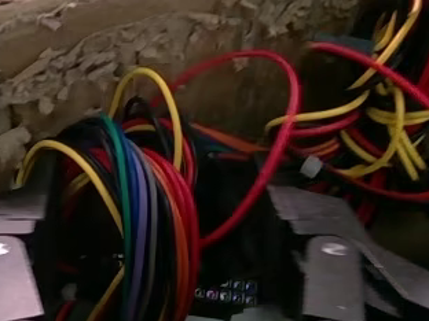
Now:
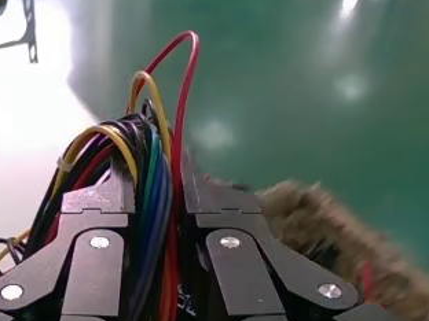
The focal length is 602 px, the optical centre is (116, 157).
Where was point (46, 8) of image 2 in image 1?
out of view
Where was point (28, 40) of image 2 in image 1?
out of view
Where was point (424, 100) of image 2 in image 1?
out of view
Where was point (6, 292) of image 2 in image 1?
on the gripper
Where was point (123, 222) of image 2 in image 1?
on the gripper
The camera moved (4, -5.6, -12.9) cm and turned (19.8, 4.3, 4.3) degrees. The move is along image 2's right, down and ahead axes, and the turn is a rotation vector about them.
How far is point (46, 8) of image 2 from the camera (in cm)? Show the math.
Same point in image 1: out of view, so can't triangulate
Depth by eye: about 264.7 cm
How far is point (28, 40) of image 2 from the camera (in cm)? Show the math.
Same point in image 1: out of view, so can't triangulate
Depth by eye: about 166.3 cm
